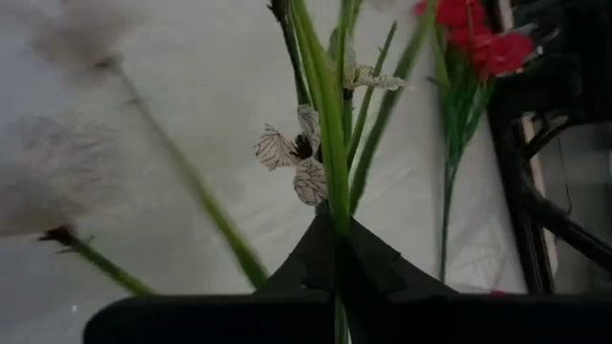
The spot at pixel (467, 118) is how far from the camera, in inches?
Roughly 12.4in from the viewpoint.

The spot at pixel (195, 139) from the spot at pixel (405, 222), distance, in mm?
I'd say 194mm.

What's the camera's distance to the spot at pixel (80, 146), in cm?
13.0cm.

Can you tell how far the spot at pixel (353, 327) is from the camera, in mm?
79mm, roughly.

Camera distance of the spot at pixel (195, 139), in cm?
16.2cm, roughly.

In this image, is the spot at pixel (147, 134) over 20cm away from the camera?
nope

